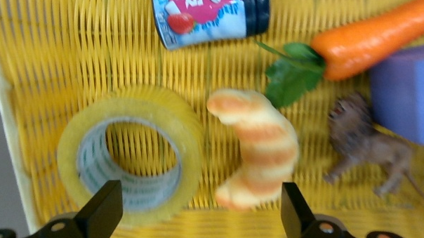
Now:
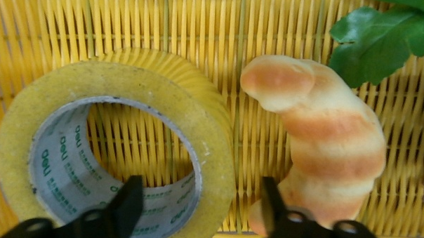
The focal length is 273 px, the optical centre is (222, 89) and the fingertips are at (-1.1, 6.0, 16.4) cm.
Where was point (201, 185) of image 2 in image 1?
[181, 170]
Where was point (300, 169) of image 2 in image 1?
[245, 161]
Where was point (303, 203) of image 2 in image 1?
[248, 182]
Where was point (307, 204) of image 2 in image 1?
[250, 183]
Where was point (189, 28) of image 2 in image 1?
[175, 70]
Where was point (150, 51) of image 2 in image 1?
[149, 86]
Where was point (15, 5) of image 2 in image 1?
[63, 58]
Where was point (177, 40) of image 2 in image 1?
[167, 78]
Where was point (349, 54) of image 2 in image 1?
[277, 86]
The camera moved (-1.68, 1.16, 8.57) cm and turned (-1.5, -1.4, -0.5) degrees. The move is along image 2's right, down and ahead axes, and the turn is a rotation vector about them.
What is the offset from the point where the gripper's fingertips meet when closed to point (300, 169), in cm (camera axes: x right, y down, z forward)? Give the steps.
In image 1: (245, 161)
Lens distortion: small
Corrected for the turn = (245, 161) rotated by (1.5, 1.4, 0.5) degrees = (251, 154)
Parallax in x = 251 - 300 = -49 px
Pixels from centre = 251 - 222 = 29 px
Depth = (focal length * move right - pixels from centre * move ahead) / parallax = (273 * (-1.68) - 29 * 8.57) / (-49) = (-458.64 - 248.53) / (-49) = -707.17 / (-49) = 14.4 cm
Right of the camera = (x - centre x) * depth / focal length = (300 - 222) * 14.4 / 273 = 4.1 cm
Down from the camera = (y - centre y) * depth / focal length = (169 - 89) * 14.4 / 273 = 4.2 cm
Offset = (right, down, depth) - fingertips = (4.1, 4.2, 14.4) - (-1.1, 6.0, 16.4) = (5.2, -1.8, -2.0) cm
Between the fingers? no
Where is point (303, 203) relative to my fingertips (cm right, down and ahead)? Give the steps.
In image 1: (248, 182)
Lens distortion: small
Corrected for the turn = (248, 182) rotated by (1.5, 1.4, 0.5) degrees = (254, 175)
Parallax in x = 254 - 303 = -49 px
Pixels from centre = 254 - 222 = 32 px
Depth = (focal length * move right - pixels from centre * move ahead) / parallax = (273 * (-1.68) - 32 * 8.57) / (-49) = (-458.64 - 274.24) / (-49) = -732.88 / (-49) = 15.0 cm
Right of the camera = (x - centre x) * depth / focal length = (303 - 222) * 15.0 / 273 = 4.5 cm
Down from the camera = (y - centre y) * depth / focal length = (203 - 89) * 15.0 / 273 = 6.3 cm
Offset = (right, down, depth) - fingertips = (4.5, 6.3, 15.0) - (-1.1, 6.0, 16.4) = (5.6, 0.3, -1.4) cm
Between the fingers? no
